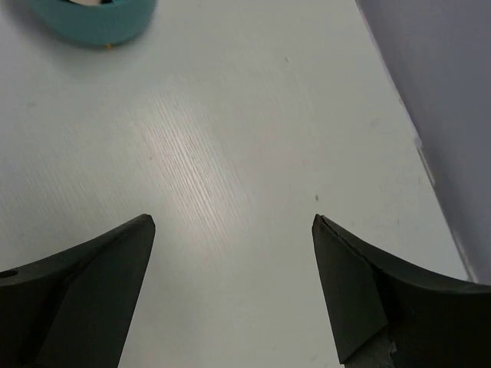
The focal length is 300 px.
Question: would 10 cm of forward travel leave the gripper short of the teal holder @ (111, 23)
Return a boolean.
Answer: true

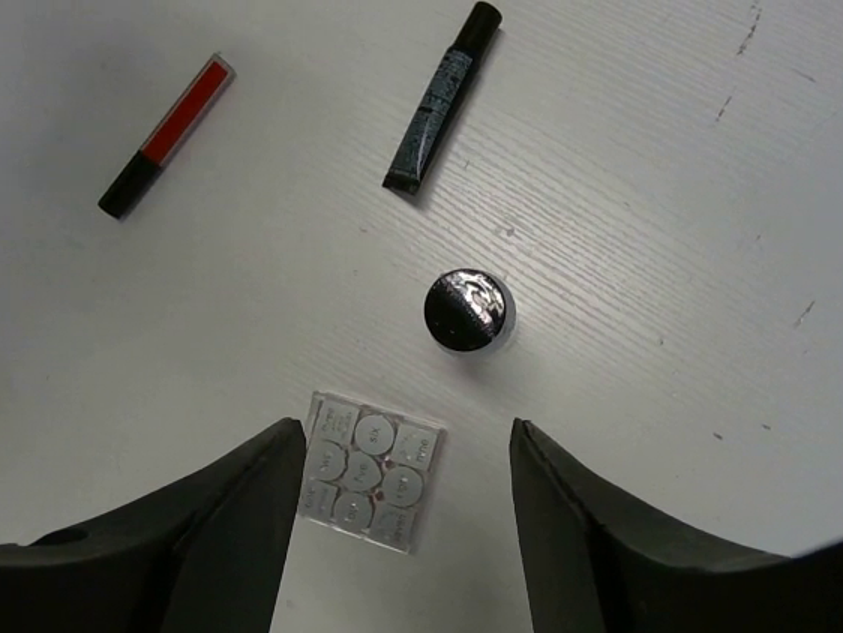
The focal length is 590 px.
Question: would 9 cm of forward travel leave the gripper short of the black tube @ (462, 60)
Return a boolean.
Answer: true

